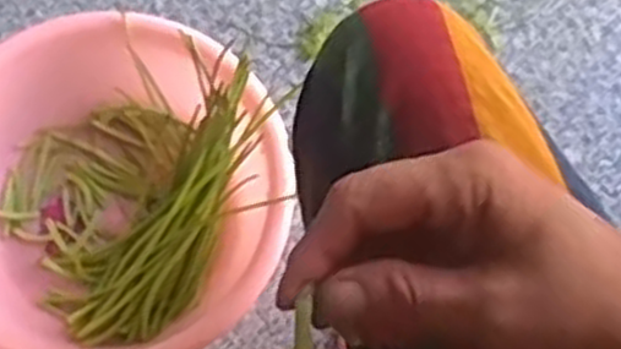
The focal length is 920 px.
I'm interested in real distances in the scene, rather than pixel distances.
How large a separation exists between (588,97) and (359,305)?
69.8 centimetres

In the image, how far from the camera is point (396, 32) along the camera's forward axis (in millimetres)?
522

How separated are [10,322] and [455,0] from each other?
53.8 centimetres

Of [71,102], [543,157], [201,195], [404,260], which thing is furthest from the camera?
[71,102]

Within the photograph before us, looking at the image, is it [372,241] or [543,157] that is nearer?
[372,241]

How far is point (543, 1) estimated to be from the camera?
96.1 centimetres

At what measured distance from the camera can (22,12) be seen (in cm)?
93.5

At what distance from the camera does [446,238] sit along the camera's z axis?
283 mm

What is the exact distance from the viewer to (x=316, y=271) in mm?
290

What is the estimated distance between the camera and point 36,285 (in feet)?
2.808

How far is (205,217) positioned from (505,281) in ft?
1.745

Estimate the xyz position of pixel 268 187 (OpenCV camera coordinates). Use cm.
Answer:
(-3.6, 1.1, 78.2)

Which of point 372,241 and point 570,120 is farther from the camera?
point 570,120

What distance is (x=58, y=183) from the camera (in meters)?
0.865

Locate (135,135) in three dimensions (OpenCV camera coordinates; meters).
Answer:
(-0.166, -0.037, 0.867)

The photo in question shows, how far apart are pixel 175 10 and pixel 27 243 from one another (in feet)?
0.926

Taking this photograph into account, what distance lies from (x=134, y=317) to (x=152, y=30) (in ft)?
0.838

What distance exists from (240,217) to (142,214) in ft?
0.350

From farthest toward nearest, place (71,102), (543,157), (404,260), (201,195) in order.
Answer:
(71,102), (201,195), (543,157), (404,260)

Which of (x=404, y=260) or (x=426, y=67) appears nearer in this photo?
(x=404, y=260)

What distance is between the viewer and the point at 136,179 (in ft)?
2.822

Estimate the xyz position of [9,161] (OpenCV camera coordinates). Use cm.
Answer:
(-28.7, -1.3, 86.0)

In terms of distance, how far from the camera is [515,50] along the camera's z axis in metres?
0.941
